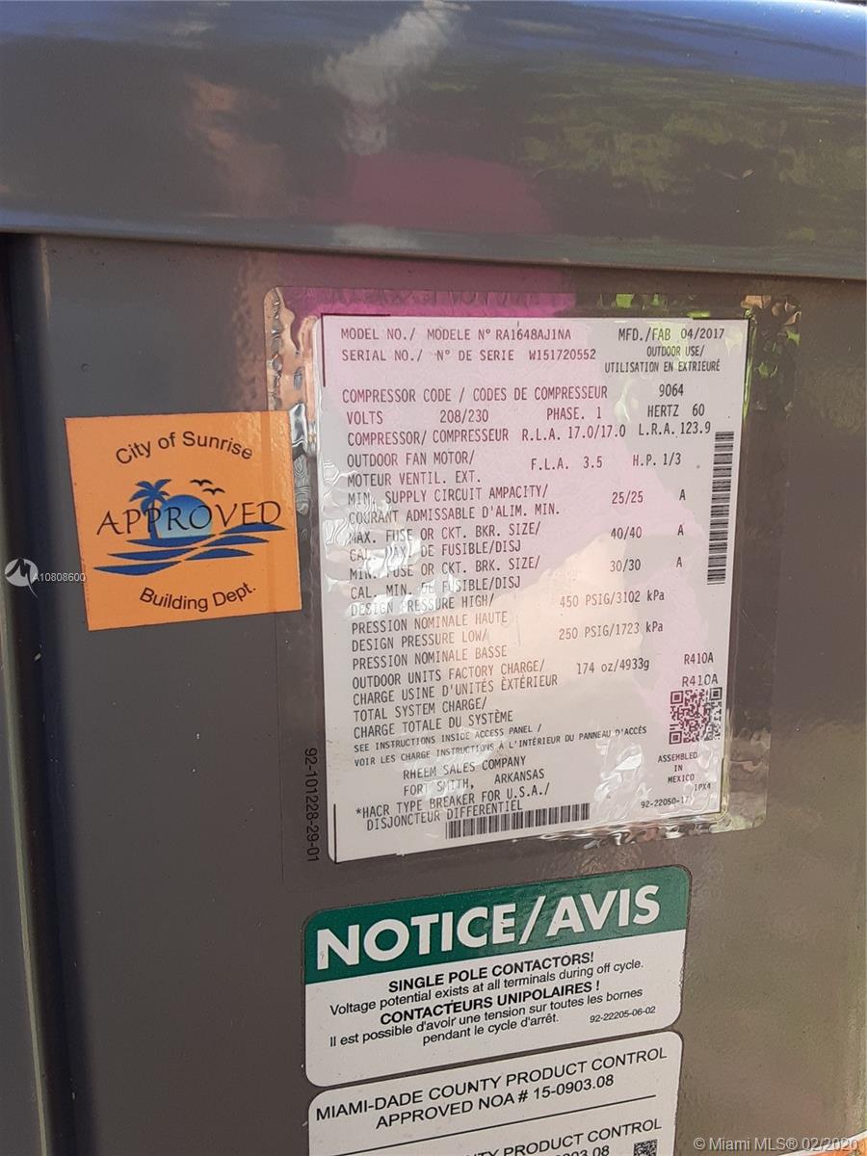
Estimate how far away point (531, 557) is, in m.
0.209
